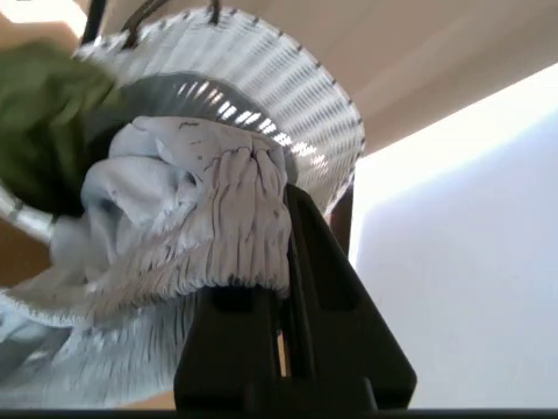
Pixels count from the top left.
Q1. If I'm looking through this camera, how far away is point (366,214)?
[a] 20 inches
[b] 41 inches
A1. b

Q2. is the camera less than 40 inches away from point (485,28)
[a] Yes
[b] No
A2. a

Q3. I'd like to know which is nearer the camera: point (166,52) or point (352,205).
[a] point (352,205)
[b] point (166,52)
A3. b

